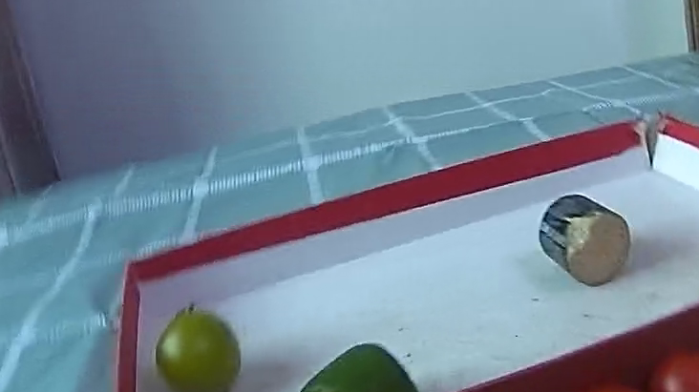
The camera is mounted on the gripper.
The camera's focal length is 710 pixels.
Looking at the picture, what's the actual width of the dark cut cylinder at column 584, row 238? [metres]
0.043 m

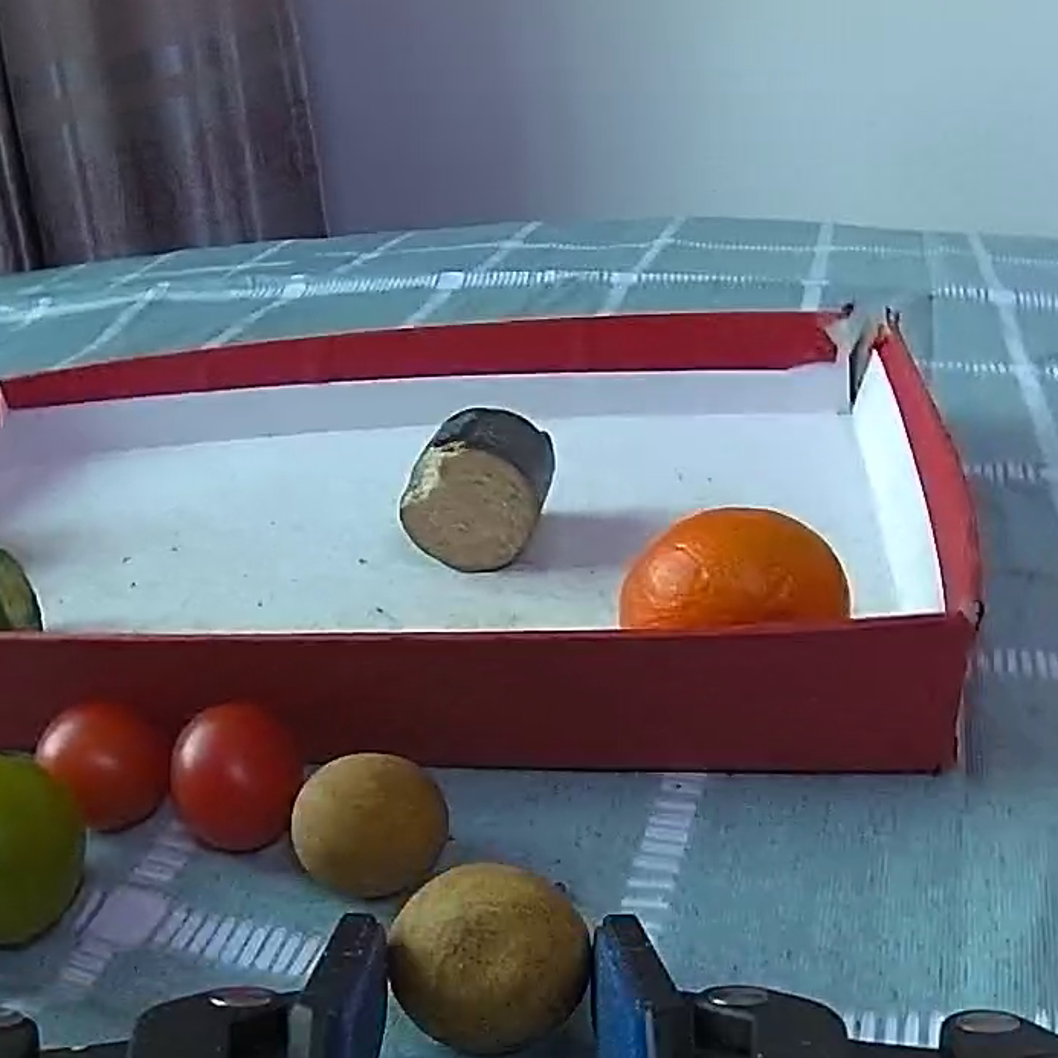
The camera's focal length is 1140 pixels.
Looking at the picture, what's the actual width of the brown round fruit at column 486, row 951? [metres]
0.024 m

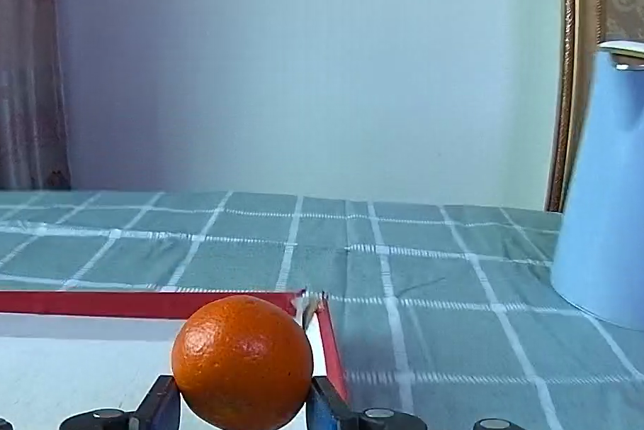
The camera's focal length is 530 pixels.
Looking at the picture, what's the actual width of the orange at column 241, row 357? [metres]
0.036 m

